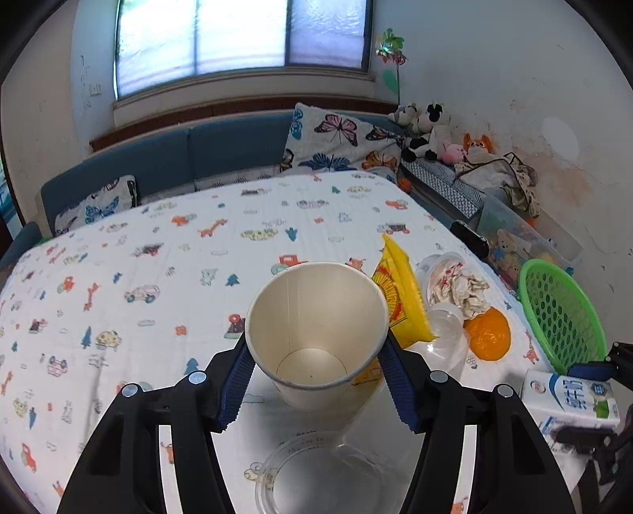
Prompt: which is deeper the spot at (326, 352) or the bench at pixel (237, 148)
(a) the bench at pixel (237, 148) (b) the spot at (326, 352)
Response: a

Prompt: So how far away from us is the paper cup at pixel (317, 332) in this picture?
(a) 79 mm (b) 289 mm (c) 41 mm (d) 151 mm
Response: d

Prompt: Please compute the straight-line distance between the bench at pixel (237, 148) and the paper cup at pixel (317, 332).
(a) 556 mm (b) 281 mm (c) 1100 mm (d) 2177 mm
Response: c

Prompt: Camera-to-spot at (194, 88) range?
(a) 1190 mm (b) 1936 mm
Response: a

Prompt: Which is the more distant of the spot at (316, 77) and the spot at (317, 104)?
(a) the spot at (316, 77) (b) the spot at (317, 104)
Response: a

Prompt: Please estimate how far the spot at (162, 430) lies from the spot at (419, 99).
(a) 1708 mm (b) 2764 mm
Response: a

